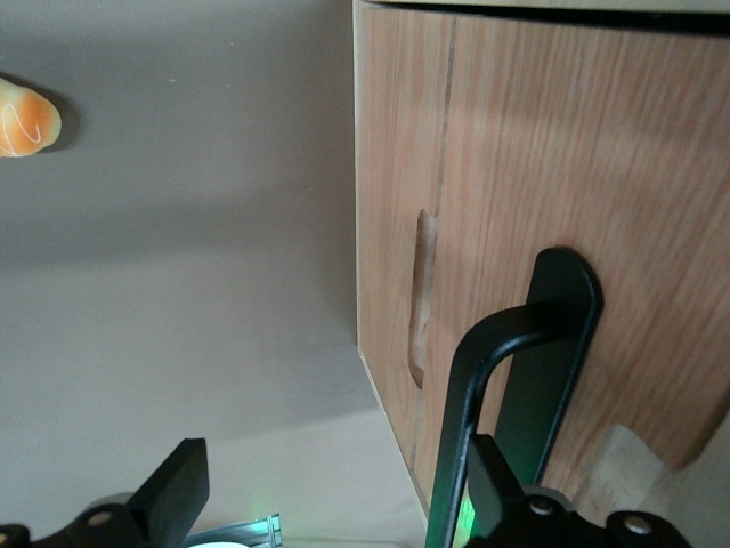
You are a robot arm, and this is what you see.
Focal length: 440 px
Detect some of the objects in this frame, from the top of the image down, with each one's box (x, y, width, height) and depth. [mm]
- wooden cabinet: [356, 5, 374, 498], 170 mm
- orange bread roll: [0, 79, 62, 79], 273 mm

